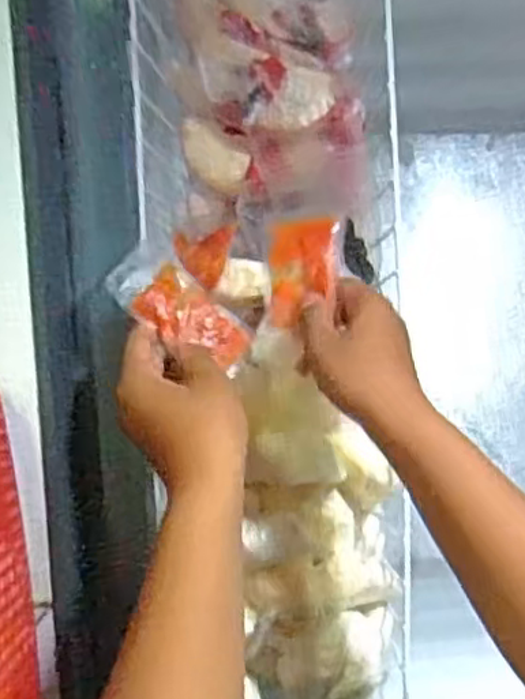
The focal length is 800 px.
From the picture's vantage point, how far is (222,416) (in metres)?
0.527

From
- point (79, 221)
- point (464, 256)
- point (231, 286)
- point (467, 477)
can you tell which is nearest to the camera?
point (467, 477)

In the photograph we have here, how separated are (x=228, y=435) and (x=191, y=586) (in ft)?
0.348

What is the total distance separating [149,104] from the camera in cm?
77.3

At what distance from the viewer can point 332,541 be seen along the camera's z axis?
666mm

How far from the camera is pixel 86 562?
59.3cm

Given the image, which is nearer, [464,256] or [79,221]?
[79,221]

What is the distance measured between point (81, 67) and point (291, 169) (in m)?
0.196

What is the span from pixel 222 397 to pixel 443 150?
95.6 centimetres

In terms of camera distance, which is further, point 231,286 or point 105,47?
point 231,286

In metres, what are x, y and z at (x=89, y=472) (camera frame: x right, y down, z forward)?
(-0.125, 0.093, 0.607)

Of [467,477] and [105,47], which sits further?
[105,47]

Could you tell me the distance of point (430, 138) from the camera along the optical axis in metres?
1.360

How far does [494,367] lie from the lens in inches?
52.51

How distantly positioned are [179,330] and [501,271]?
2.941 ft

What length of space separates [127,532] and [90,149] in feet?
0.962

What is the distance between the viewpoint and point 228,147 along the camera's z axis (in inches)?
31.26

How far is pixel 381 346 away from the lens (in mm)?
535

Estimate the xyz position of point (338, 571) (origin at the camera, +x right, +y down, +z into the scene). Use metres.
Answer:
(0.066, 0.190, 0.658)

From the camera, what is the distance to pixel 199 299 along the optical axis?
1.995 ft

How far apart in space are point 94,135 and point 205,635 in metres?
0.397

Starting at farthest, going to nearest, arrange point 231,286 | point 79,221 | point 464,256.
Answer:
1. point 464,256
2. point 231,286
3. point 79,221

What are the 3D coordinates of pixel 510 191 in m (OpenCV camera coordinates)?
(0.425, -0.264, 1.347)
